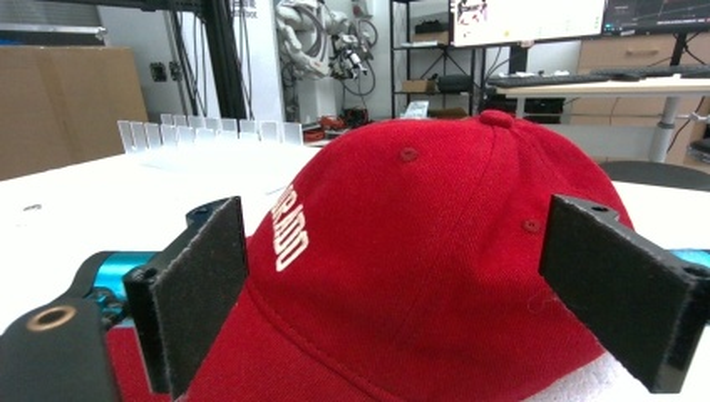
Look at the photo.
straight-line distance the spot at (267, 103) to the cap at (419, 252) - 2743 millimeters
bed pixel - not in frame
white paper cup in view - nope
